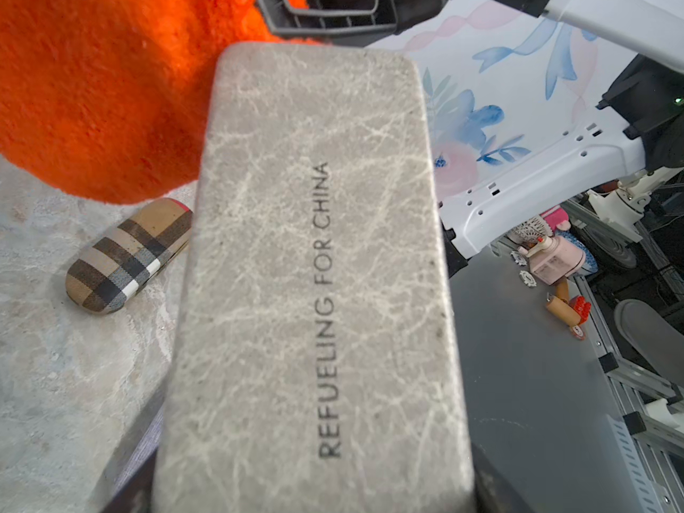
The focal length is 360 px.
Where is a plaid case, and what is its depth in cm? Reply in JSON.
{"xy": [114, 269], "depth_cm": 35.7}
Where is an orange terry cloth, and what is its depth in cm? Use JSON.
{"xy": [57, 27], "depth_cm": 12.0}
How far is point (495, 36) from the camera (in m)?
0.592
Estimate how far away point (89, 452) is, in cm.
29.3
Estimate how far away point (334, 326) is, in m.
0.082
